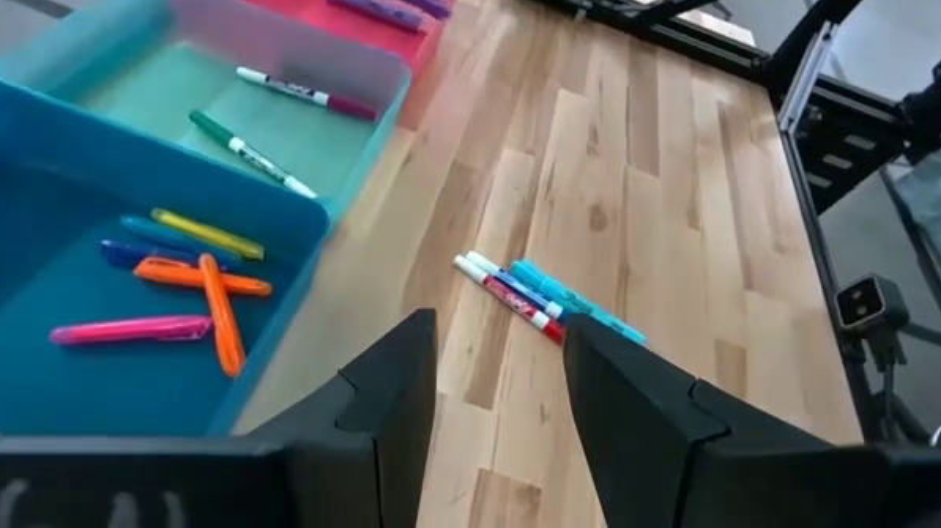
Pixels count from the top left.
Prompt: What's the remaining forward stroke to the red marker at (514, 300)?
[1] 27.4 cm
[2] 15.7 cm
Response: [1]

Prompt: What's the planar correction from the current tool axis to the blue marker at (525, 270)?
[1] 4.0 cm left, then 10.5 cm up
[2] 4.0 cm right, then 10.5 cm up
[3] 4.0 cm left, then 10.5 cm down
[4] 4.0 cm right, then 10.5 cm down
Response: [4]

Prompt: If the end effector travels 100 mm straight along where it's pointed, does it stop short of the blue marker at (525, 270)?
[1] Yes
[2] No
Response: [1]

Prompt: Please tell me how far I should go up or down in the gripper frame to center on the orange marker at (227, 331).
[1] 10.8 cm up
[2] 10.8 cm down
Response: [2]

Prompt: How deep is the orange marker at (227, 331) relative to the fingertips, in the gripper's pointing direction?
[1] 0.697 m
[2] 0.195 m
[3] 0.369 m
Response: [2]

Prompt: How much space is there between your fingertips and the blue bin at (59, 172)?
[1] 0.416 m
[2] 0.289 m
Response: [1]

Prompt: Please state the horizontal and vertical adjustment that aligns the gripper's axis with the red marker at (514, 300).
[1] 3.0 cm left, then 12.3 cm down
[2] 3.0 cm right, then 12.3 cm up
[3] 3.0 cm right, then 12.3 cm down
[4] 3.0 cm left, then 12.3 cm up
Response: [3]

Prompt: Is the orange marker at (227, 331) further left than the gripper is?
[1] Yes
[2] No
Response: [1]

